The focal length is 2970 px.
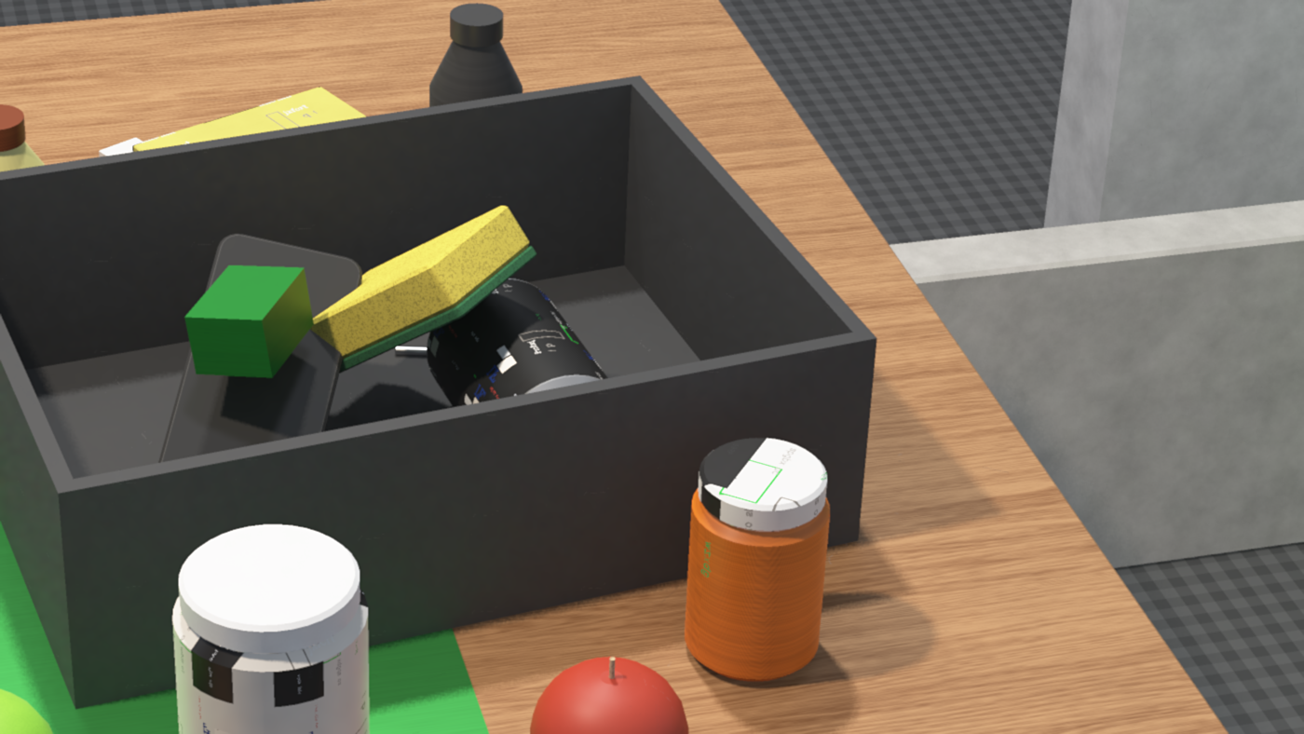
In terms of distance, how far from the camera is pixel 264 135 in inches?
62.56

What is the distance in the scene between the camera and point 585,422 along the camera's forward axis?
1.392 metres

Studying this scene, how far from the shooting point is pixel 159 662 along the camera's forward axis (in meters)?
1.365

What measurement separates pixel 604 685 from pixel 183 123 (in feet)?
2.280

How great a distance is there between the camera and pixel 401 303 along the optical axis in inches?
58.27

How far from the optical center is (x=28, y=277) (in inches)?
61.85

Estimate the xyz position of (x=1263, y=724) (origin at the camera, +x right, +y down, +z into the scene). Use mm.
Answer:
(577, 337, 2796)

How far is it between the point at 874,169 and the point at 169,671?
2428 millimetres

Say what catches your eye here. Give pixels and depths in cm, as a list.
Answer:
- sponge (425,288): 146.7 cm

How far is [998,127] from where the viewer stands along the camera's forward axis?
382.5cm

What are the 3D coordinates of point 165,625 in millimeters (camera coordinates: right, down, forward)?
(-223, 118, 1356)

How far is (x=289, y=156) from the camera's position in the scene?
1.596 m

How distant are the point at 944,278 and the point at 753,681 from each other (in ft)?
4.557

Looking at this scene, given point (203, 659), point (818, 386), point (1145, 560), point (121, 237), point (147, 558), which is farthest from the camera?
point (1145, 560)

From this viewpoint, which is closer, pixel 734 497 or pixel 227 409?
pixel 734 497

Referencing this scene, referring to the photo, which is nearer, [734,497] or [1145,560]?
[734,497]

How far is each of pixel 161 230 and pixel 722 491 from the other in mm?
400

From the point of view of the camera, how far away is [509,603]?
1430mm
